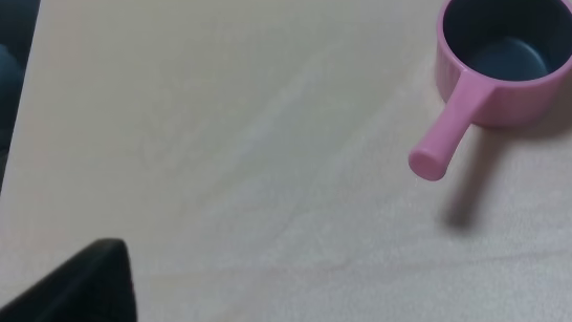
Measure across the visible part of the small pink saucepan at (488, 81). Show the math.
True size ≈ 7.4 cm
Edge pixels: (436, 70), (555, 95)
Size in pixels = √((555 − 436)² + (95 − 70)²) = 122 px
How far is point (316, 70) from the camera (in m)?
0.442
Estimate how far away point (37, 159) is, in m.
0.411
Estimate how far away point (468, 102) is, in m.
0.357
